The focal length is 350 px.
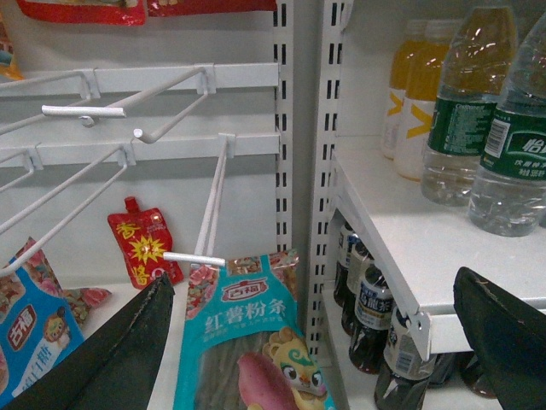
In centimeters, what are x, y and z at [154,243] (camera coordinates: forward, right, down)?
(58.9, -21.8, 5.1)

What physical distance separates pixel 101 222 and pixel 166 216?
0.364ft

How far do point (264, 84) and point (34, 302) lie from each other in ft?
1.24

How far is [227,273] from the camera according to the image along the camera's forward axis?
617 mm

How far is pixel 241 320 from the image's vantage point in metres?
0.50

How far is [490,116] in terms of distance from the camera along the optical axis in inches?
12.93

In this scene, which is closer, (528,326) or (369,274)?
(528,326)

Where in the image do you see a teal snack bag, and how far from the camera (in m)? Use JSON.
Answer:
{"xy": [252, 342], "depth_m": 0.460}

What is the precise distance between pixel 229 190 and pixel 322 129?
18.0 cm

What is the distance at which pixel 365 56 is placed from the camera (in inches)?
19.29

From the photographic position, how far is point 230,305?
0.53 metres

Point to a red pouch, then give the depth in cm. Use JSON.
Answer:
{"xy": [141, 248], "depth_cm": 58.5}

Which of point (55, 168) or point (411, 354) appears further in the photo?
point (55, 168)

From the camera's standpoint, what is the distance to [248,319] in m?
0.50

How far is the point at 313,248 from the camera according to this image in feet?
2.17

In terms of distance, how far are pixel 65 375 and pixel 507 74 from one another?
0.36 m

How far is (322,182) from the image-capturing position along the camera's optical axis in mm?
590

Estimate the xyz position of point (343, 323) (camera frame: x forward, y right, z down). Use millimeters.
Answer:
(610, 108, 195)

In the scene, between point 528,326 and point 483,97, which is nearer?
point 528,326
